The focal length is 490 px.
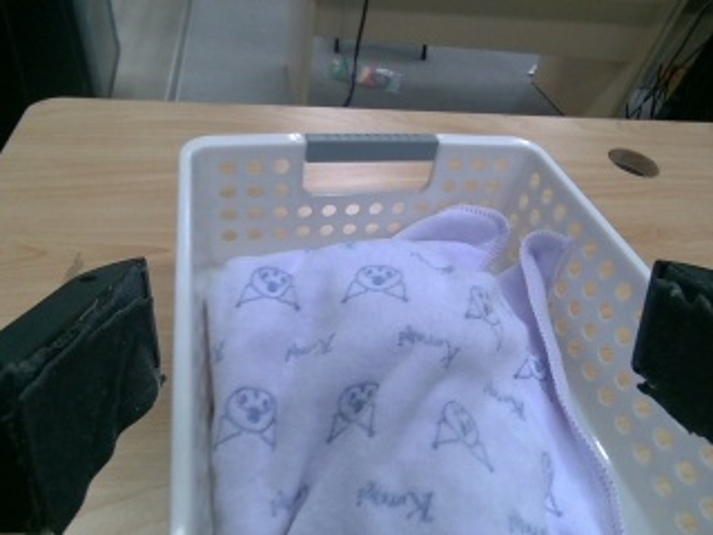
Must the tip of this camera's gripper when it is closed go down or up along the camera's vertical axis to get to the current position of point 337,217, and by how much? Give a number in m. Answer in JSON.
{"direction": "up", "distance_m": 0.038}

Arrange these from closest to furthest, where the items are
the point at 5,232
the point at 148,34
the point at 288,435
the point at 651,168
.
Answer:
1. the point at 288,435
2. the point at 5,232
3. the point at 651,168
4. the point at 148,34

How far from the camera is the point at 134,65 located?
1886mm

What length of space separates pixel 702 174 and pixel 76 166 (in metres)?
0.564

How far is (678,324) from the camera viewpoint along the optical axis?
0.081 metres

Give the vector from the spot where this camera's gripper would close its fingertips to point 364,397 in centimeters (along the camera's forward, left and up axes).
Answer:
(7.3, 0.4, -4.3)

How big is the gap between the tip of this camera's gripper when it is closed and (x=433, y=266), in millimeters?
124

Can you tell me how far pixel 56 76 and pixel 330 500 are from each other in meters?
1.330

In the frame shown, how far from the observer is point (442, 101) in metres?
2.041

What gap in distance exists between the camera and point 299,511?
173 millimetres

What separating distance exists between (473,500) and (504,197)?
20.1 cm

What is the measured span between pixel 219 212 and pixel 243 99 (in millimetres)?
1687

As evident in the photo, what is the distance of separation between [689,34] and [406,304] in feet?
6.325

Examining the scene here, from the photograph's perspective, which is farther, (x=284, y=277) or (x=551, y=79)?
(x=551, y=79)

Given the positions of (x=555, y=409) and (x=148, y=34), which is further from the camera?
(x=148, y=34)

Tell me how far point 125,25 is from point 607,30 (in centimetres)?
196.3

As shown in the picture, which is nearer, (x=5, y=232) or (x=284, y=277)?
(x=284, y=277)

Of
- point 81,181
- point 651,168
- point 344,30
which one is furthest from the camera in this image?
point 344,30

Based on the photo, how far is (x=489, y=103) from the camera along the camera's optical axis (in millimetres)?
2095

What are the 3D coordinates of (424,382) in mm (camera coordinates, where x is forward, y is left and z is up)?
(188, -26, -44)

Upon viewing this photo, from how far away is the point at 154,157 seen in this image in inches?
14.61

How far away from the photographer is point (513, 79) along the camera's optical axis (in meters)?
2.318

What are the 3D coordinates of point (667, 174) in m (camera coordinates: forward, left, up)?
(0.471, -0.300, 0.089)

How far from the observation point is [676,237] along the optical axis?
1.305ft

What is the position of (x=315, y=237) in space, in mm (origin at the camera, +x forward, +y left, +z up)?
(304, 26, 19)

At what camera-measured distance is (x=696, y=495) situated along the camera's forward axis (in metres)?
0.206

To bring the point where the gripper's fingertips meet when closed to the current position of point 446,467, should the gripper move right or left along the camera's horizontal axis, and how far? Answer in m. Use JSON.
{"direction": "right", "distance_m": 0.026}
